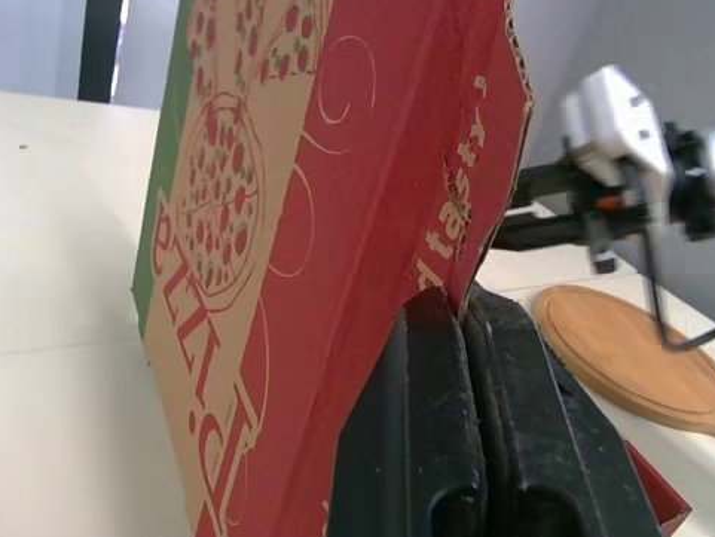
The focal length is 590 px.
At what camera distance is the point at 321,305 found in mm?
139

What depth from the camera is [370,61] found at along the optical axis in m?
0.125

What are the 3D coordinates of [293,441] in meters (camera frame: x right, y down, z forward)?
(-0.015, 0.042, 0.147)

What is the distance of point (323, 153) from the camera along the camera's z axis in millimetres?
143

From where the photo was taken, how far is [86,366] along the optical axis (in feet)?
1.033

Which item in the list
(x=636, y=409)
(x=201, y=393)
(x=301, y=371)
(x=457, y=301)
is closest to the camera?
(x=457, y=301)

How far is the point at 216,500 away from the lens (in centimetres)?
20.2

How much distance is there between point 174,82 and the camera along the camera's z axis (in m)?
0.258

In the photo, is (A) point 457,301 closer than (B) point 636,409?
Yes

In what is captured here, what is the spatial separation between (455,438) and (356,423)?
0.040ft

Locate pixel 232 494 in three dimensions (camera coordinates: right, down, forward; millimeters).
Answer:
(-38, 70, 188)

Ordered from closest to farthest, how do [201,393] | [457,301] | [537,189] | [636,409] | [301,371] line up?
[457,301] → [301,371] → [201,393] → [537,189] → [636,409]

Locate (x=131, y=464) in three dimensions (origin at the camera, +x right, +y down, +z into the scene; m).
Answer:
(-0.100, 0.087, 0.272)

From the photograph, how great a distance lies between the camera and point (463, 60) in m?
0.102

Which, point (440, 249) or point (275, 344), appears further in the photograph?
point (275, 344)

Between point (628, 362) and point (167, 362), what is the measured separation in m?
0.393

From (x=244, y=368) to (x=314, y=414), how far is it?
0.050 meters

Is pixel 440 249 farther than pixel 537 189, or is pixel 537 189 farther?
pixel 537 189

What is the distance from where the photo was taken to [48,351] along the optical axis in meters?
0.316

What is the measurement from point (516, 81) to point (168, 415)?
0.226 metres

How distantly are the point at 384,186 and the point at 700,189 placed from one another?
25.4 centimetres

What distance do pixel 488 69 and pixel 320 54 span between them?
0.201 ft

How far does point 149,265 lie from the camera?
0.958 feet
